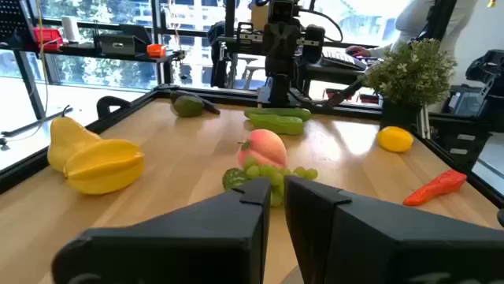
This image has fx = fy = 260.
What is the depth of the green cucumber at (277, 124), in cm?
62.0
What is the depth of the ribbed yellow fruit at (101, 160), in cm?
36.2
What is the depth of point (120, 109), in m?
0.63
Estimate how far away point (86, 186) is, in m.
0.33
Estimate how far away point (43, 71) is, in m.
2.55
